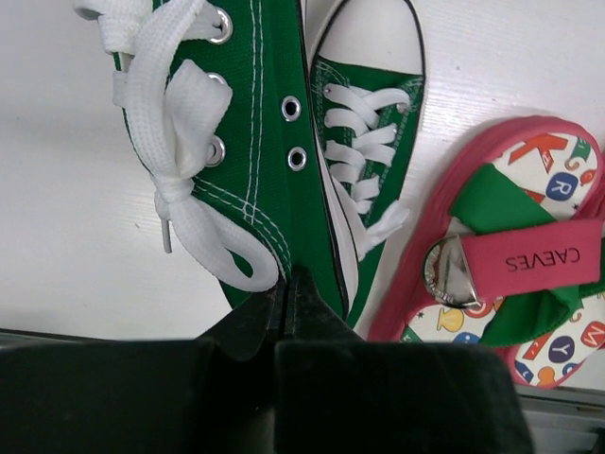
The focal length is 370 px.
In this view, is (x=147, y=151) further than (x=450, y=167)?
No

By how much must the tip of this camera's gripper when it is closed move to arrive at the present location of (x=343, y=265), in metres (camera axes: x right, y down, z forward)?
(0.022, -0.002, 0.008)

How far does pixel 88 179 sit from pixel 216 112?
8.82 inches

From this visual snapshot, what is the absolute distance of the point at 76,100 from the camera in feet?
0.872

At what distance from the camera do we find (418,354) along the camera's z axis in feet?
0.108

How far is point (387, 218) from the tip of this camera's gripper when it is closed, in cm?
10.0

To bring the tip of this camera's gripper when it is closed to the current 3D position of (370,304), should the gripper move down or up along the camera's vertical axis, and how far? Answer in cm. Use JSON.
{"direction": "down", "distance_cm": 4.7}

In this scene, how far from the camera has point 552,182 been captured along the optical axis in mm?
275

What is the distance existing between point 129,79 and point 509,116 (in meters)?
0.289

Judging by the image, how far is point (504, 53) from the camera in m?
0.278

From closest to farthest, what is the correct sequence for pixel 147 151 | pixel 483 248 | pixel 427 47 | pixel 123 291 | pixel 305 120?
pixel 147 151 → pixel 305 120 → pixel 483 248 → pixel 427 47 → pixel 123 291

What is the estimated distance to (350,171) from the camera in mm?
223

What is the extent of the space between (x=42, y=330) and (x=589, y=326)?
463 mm

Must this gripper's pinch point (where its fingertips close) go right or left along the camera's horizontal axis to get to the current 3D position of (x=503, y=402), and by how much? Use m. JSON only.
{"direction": "right", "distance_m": 0.022}

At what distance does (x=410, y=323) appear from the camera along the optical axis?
0.294 metres

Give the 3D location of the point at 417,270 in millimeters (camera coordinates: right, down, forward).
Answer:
(88, 30, 289)

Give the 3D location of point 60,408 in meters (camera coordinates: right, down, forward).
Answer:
(-0.020, 0.015, 0.030)

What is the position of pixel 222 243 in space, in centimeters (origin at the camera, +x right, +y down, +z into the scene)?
(-2.8, 0.4, 12.4)

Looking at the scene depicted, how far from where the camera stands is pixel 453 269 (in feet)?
0.841

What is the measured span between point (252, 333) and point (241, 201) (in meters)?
0.054

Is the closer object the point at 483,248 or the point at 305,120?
the point at 305,120

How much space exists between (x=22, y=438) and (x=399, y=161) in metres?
0.247

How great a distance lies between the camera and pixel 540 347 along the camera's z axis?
1.007ft

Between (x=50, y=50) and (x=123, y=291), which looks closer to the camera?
(x=50, y=50)

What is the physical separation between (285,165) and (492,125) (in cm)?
23.6

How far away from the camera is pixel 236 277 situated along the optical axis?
0.126 meters

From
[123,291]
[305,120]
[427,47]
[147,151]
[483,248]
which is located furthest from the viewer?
[123,291]
